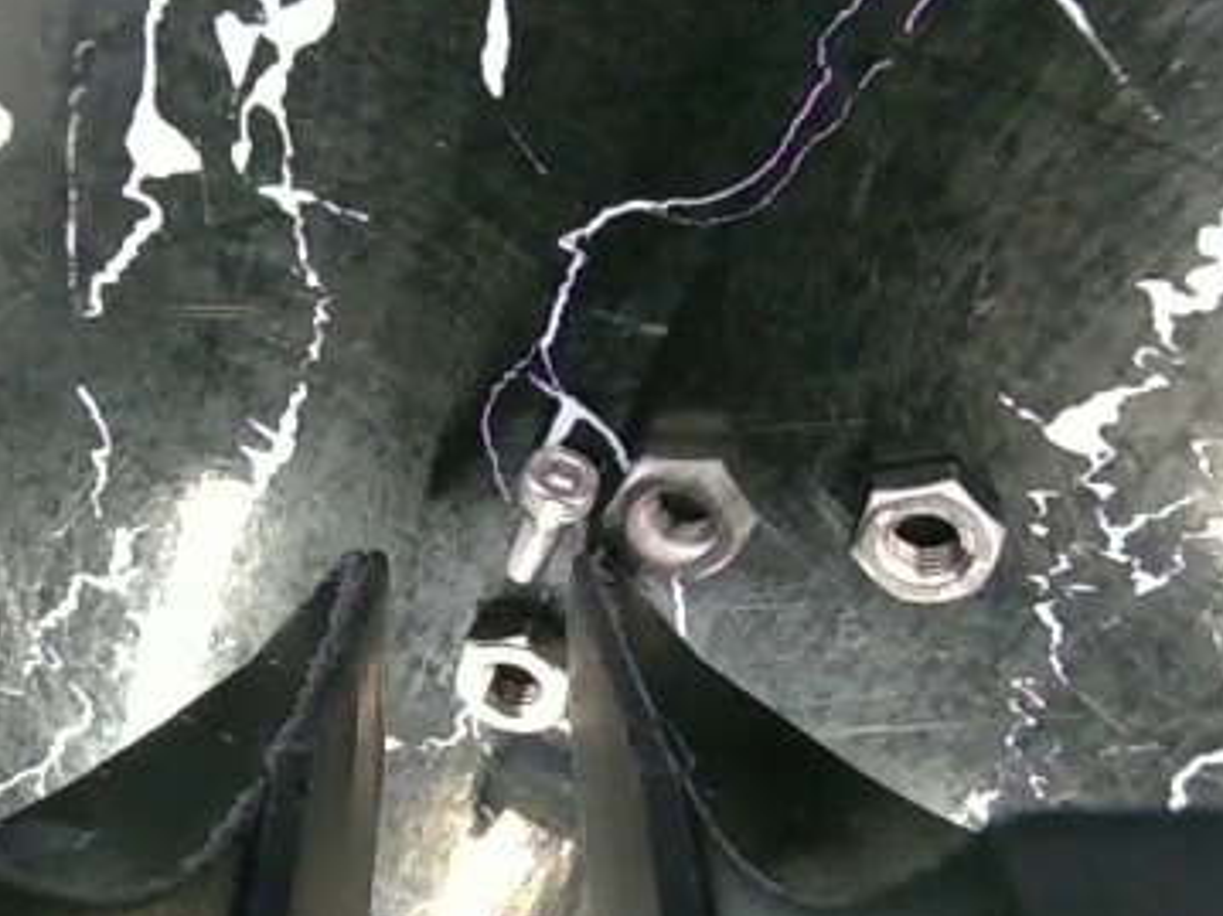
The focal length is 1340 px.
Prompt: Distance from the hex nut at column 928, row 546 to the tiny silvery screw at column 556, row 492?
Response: Roughly 3.9 centimeters

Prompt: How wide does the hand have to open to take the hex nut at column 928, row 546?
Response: Roughly 1.4 centimeters

